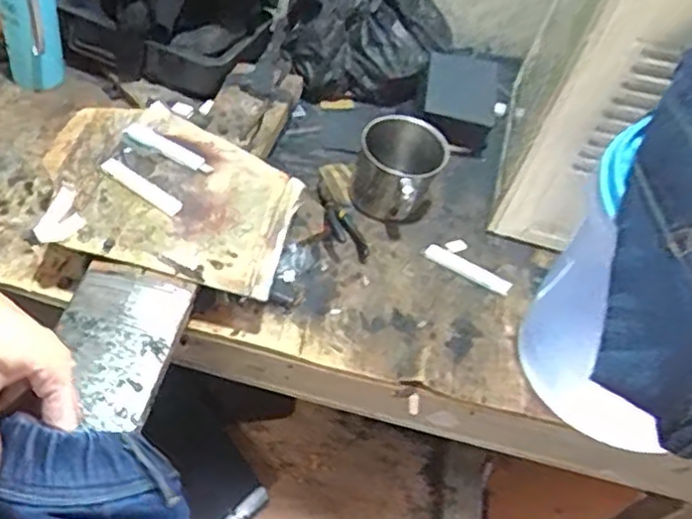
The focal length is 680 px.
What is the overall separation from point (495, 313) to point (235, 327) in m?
0.25

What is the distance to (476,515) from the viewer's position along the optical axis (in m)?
1.38

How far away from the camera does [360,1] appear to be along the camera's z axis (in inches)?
30.95

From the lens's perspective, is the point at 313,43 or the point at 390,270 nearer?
the point at 390,270

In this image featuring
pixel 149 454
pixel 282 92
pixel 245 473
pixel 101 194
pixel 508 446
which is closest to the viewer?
pixel 149 454

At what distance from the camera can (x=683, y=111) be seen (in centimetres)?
47.9

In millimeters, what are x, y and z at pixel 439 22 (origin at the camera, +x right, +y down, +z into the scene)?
(96, -266, 842)

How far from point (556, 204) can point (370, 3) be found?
0.29 metres

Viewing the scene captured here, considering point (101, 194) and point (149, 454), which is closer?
point (149, 454)

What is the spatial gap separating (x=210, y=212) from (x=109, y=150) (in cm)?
12.5

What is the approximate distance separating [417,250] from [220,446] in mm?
779

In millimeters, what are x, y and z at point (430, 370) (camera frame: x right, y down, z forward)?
(69, 98, 621)

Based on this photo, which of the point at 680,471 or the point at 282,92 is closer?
the point at 680,471

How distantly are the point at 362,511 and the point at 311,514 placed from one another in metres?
0.10

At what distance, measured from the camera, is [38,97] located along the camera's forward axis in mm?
762

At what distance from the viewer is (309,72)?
80.7 cm

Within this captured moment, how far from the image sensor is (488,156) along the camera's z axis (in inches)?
32.04

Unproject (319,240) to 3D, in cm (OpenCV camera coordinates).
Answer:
(-3.0, -1.8, 69.0)

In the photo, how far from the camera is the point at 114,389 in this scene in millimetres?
491

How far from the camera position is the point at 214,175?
64.0cm

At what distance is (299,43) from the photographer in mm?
812

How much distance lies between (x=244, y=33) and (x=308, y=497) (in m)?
0.92

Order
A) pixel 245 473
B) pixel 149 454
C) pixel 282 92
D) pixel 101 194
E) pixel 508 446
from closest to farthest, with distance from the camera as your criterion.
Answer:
pixel 149 454, pixel 101 194, pixel 508 446, pixel 282 92, pixel 245 473
